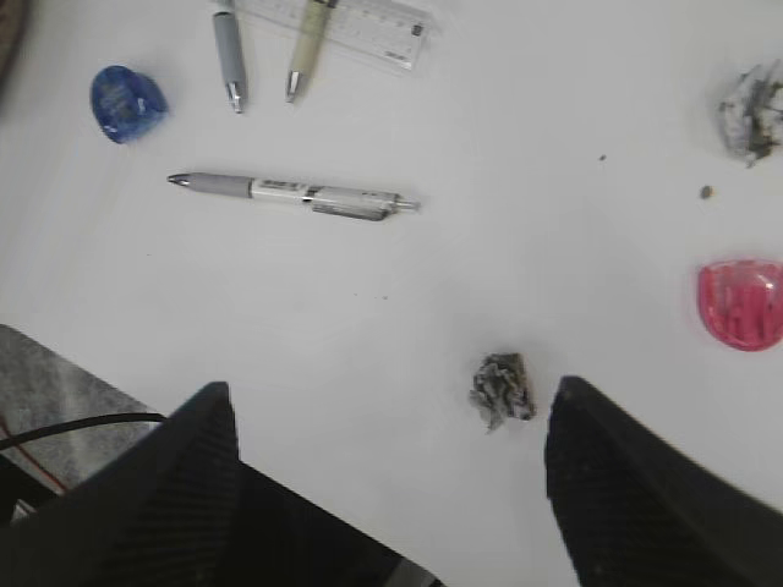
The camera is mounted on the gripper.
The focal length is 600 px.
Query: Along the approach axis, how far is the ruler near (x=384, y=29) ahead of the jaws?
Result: The ruler near (x=384, y=29) is 24.6 centimetres ahead.
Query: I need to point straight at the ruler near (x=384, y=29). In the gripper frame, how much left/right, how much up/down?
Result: Move the gripper 0.3 centimetres right and 5.7 centimetres up.
